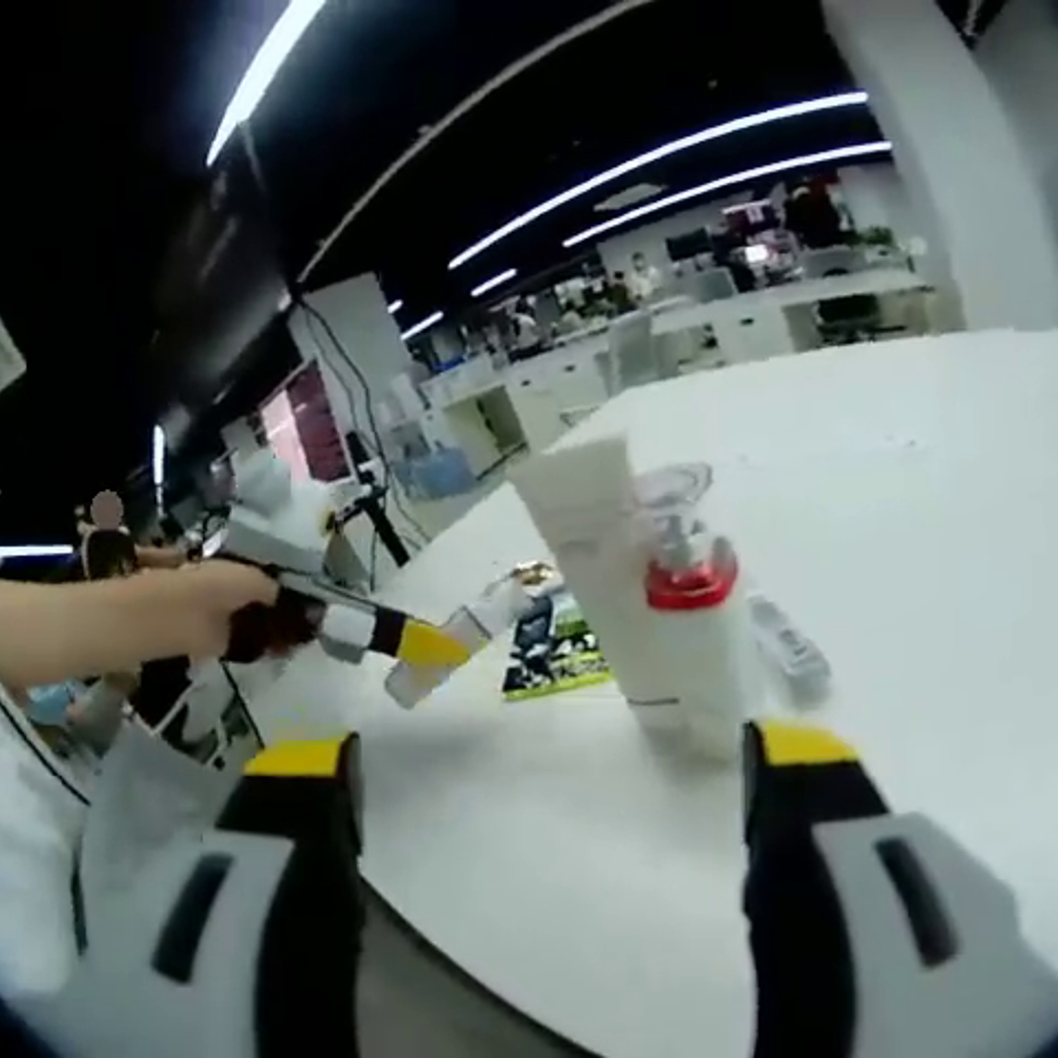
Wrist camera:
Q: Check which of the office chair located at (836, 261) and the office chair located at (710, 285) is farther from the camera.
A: The office chair located at (710, 285).
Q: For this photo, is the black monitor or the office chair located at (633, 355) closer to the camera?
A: The office chair.
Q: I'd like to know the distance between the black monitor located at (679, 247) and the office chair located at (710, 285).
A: 174.5 cm.
